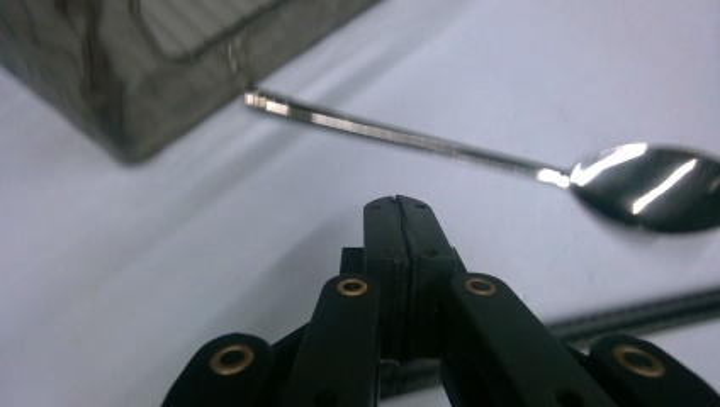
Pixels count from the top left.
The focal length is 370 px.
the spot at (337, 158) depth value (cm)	14.7
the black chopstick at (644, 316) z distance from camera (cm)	12.7
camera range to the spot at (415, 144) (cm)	15.0
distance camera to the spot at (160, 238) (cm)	13.3
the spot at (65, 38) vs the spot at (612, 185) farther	spot at (612, 185)
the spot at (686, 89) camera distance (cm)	16.5
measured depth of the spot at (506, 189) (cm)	14.4
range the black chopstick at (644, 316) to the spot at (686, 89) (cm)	11.0
